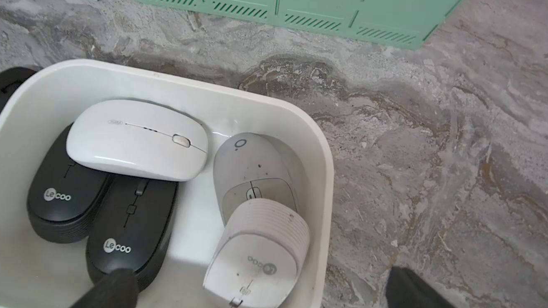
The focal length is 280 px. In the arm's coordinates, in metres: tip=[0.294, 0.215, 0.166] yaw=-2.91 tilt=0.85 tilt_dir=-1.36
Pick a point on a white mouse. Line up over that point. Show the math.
White mouse: pixel (129, 136)
Where the gripper would land: (261, 265)
Offset right in the picture: about -0.107 m
Offset up in the picture: about 0.086 m
Picture right, in the arm's axes = (cos(yaw), sin(yaw)) = (cos(-2.91), sin(-2.91)) = (-0.973, -0.230)
Picture up, in the arm's axes = (-sin(yaw), cos(yaw)) = (0.230, -0.973)
Move = offset right * picture right + offset up * picture up = -0.107 * (-0.973, -0.230) + 0.086 * (0.230, -0.973) = (0.124, -0.059) m
Goal = tip + move = (0.294, 0.215) + (0.124, -0.059) = (0.418, 0.156) m
Length of the move = sqrt(0.124^2 + (-0.059)^2) = 0.137 m
Lined up already (within 0.02 m)? 0.137 >= 0.02, so no
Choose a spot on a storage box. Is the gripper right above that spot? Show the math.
Storage box: pixel (18, 278)
Where the gripper would land: (261, 265)
Offset right in the picture: about -0.168 m
Offset up in the picture: about -0.010 m
Picture right, in the arm's axes = (cos(yaw), sin(yaw)) = (cos(-2.91), sin(-2.91)) = (-0.973, -0.230)
Picture up, in the arm's axes = (-sin(yaw), cos(yaw)) = (0.230, -0.973)
Move = offset right * picture right + offset up * picture up = -0.168 * (-0.973, -0.230) + (-0.010) * (0.230, -0.973) = (0.161, 0.048) m
Goal = tip + move = (0.294, 0.215) + (0.161, 0.048) = (0.455, 0.263) m
Length of the move = sqrt(0.161^2 + 0.048^2) = 0.168 m
Lined up (within 0.02 m)? 0.168 >= 0.02, so no
